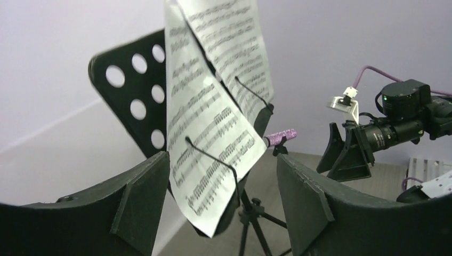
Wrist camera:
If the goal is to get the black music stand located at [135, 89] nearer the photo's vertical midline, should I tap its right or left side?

Left

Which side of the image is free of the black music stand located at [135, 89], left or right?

Right

